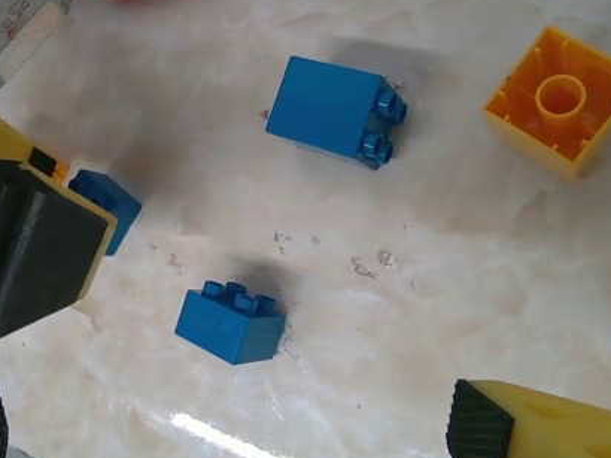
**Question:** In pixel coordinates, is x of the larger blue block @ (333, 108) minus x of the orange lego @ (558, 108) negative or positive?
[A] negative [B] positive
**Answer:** [A] negative

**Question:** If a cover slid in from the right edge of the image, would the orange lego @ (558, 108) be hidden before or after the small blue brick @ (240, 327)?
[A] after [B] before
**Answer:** [B] before

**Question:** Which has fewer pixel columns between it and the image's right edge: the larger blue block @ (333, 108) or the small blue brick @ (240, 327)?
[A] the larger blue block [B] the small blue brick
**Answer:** [A] the larger blue block

